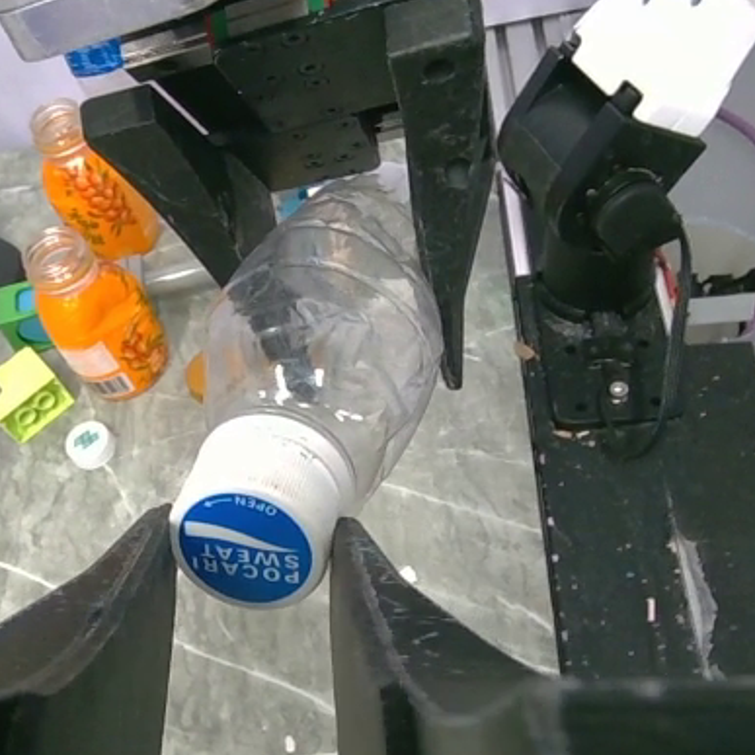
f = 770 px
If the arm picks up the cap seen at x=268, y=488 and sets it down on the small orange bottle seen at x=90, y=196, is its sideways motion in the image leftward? yes
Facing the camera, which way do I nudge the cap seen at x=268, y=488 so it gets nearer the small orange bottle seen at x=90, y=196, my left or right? right
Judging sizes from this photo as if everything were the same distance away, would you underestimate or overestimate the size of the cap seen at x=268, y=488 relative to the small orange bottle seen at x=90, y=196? overestimate
